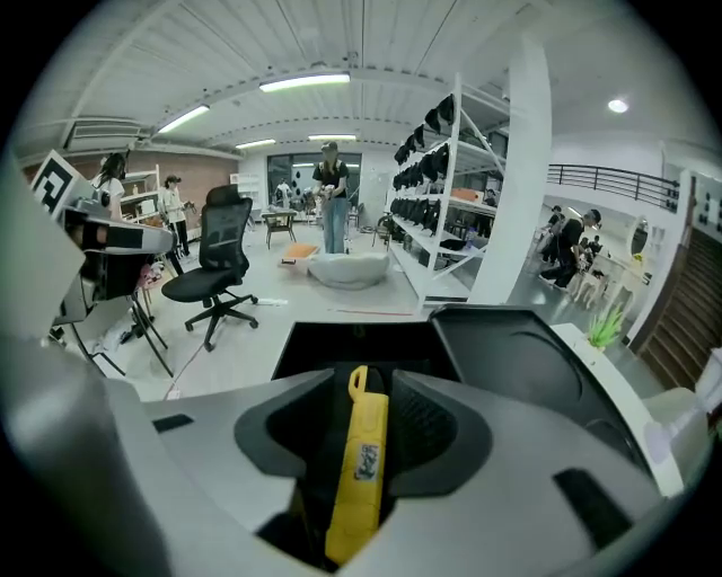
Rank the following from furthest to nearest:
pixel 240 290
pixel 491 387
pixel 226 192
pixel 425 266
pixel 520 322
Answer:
pixel 425 266, pixel 240 290, pixel 226 192, pixel 520 322, pixel 491 387

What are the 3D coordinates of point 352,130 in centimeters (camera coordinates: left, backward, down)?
(30.8, -346.3, -409.4)

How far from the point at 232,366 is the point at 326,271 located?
1.192m

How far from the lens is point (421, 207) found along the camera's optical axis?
54.15 inches

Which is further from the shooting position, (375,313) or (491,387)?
(375,313)

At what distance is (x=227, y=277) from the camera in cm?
98.7

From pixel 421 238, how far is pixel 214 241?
6.177 feet

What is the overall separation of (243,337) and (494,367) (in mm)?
1564

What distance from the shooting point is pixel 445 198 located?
1.081 metres

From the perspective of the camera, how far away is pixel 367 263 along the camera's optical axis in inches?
68.25

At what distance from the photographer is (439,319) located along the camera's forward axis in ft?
0.481

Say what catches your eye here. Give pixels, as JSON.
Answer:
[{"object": "knife", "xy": [361, 463]}]

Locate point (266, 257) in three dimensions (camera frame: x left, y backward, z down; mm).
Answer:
(1689, -2686, -528)

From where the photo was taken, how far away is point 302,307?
159.0cm

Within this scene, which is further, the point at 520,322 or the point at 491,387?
the point at 520,322

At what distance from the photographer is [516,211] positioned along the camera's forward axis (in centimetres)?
91.3

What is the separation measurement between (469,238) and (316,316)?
1544mm

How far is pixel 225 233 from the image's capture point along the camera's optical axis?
1.153m
